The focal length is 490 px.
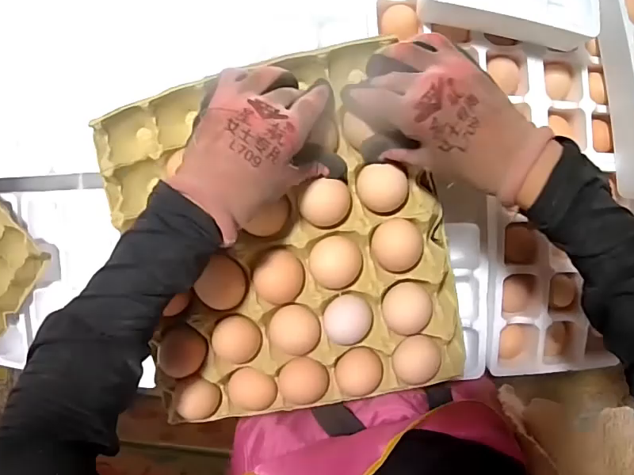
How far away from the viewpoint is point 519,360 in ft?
1.782

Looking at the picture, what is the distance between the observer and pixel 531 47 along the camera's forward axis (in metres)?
0.478

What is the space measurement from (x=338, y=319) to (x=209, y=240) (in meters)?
0.144

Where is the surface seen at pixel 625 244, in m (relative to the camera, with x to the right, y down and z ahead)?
(0.200, 0.002, 0.268)

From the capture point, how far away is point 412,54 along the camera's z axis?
31.5 cm

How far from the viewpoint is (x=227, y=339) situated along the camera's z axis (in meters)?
0.404

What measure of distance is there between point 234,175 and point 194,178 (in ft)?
0.087

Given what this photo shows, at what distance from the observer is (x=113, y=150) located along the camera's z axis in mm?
407

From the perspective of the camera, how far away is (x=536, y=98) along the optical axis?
1.578ft

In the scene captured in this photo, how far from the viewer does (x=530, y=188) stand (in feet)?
0.934

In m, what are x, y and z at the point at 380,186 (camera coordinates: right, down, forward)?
(0.050, -0.040, 0.378)

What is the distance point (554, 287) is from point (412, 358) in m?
0.231

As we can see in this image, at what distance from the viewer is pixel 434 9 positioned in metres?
0.448

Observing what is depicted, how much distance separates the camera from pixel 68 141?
518 millimetres

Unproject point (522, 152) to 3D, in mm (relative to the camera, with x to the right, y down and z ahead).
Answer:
(131, -55, 287)
